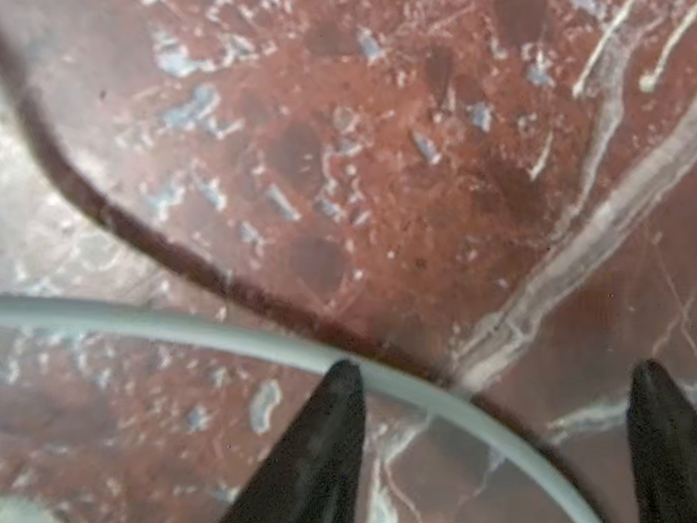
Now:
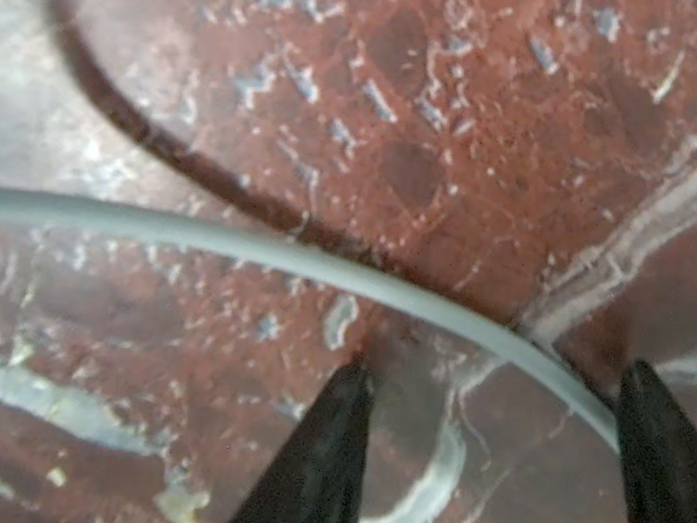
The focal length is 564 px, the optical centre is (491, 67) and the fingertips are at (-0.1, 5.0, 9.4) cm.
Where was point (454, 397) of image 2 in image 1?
[380, 466]
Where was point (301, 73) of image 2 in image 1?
[208, 185]
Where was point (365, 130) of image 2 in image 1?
[272, 229]
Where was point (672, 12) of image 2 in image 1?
[537, 100]
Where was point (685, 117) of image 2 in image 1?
[561, 189]
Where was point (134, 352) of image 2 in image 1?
[71, 456]
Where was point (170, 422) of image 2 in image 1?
[110, 520]
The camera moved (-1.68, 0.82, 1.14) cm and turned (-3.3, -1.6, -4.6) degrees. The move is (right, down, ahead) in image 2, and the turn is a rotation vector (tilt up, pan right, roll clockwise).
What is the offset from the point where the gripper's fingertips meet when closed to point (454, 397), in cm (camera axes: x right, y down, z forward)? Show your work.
In image 1: (380, 466)
Lens distortion: small
With the camera's turn undone = (380, 466) rotated by (3.3, 1.6, 4.6) degrees = (371, 408)
Shift in x = 371 - 454 = -83 px
Pixels from centre = 371 - 491 = -120 px
Depth = (focal length * move right - pixels from centre * move ahead) / shift = (564 * (-1.68) - (-120) * 1.14) / (-83) = (-947.52 - (-136.8)) / (-83) = -810.72 / (-83) = 9.8 cm
Right of the camera ~ -0.7 cm
Down from the camera ~ 5.4 cm
From the fingertips = (right, down, depth) - fingertips = (-0.7, 5.4, 9.8) - (-0.1, 5.0, 9.4) = (-0.6, 0.4, 0.4) cm
Between the fingers? yes
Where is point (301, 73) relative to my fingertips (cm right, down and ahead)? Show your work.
In image 1: (208, 185)
Lens distortion: small
With the camera's turn undone = (208, 185) rotated by (3.3, 1.6, 4.6) degrees = (223, 128)
Shift in x = 223 - 301 = -78 px
Pixels from centre = 223 - 491 = -268 px
Depth = (focal length * move right - pixels from centre * move ahead) / shift = (564 * (-1.68) - (-268) * 1.14) / (-78) = (-947.52 - (-305.52)) / (-78) = -642 / (-78) = 8.2 cm
Right of the camera = (x - centre x) * depth / focal length = (301 - 491) * 8.2 / 564 = -2.8 cm
Down from the camera = (y - centre y) * depth / focal length = (73 - 67) * 8.2 / 564 = 0.1 cm
From the fingertips = (right, down, depth) - fingertips = (-2.8, 0.1, 8.2) - (-0.1, 5.0, 9.4) = (-2.7, -4.9, -1.2) cm
Between the fingers? no
